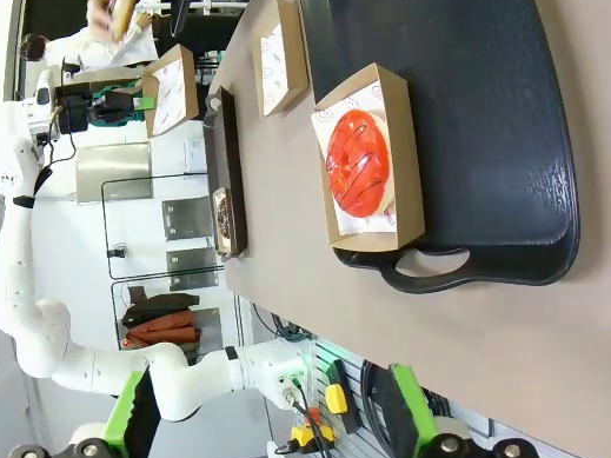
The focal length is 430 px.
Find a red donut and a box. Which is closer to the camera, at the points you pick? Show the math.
Red donut: pixel (357, 151), depth ≈ 35.1 cm
Box: pixel (372, 90), depth ≈ 31.6 cm
Comparison: 31.6 < 35.1
Closer to the camera: box
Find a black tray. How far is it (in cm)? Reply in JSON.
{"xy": [456, 30], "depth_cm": 24.5}
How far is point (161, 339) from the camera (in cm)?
389.0
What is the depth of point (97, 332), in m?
3.96
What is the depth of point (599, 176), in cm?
16.9
